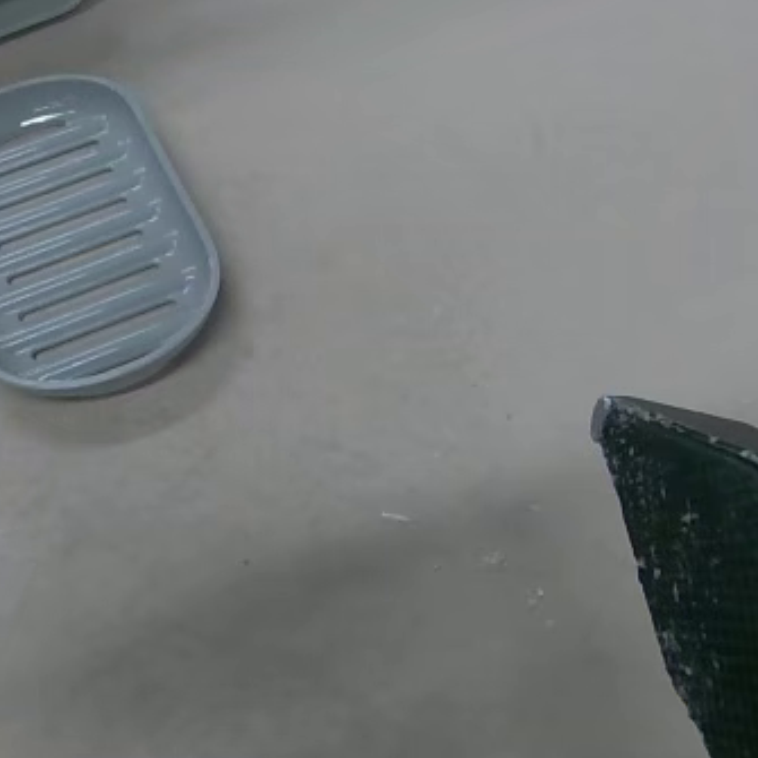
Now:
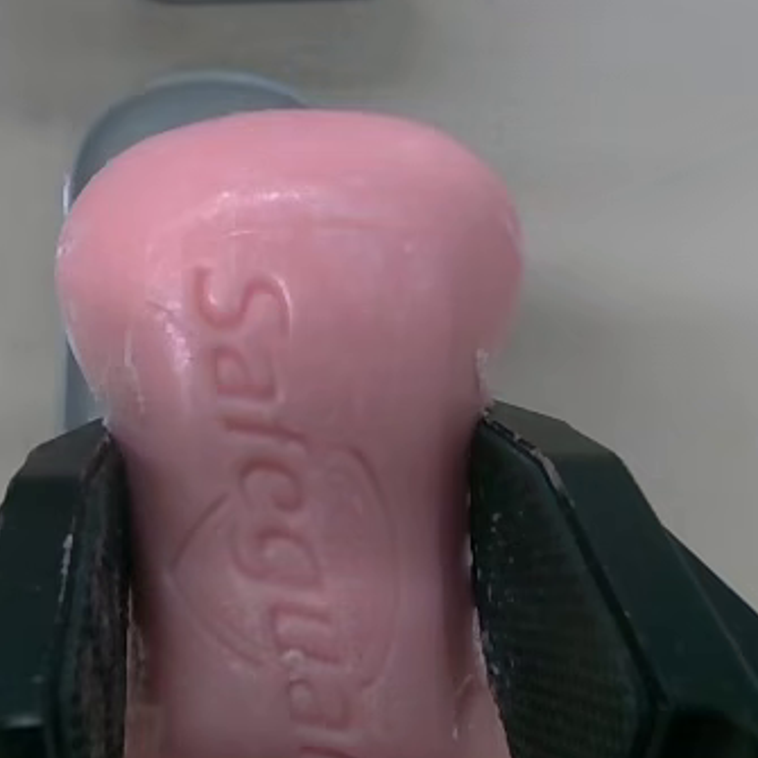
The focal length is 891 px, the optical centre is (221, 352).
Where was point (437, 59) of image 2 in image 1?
[145, 34]
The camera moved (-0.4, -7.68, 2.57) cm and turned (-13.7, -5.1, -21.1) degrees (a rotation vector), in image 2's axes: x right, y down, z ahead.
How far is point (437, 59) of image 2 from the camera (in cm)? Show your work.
Match in image 1: (145, 34)
Lens distortion: small
With the camera's turn undone = (145, 34) rotated by (13.7, 5.1, 21.1) degrees = (396, -222)
Disparity in y = -222 - 59 = -281 px
Pixels from centre = -222 - 352 = -574 px
Depth = (focal length * move down - pixels from centre * move ahead) / disparity = (891 * (-7.68) - (-574) * 2.57) / (-281) = (-6842.88 - (-1475.18)) / (-281) = -5367.7 / (-281) = 19.1 cm
